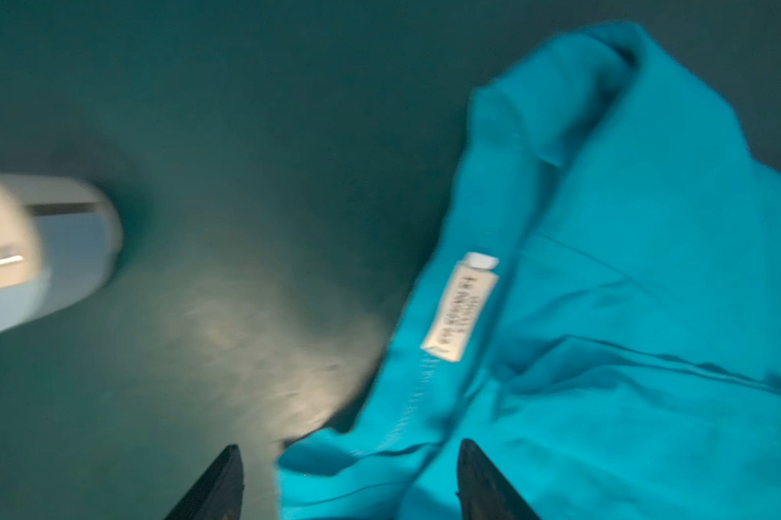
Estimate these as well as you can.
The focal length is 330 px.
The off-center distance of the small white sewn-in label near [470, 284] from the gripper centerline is 5.0 centimetres right.
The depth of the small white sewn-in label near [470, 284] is 13.6 centimetres.
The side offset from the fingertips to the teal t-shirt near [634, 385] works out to 11.2 centimetres right.
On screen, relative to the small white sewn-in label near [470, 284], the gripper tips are lower.
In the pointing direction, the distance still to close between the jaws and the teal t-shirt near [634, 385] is 3.0 centimetres.
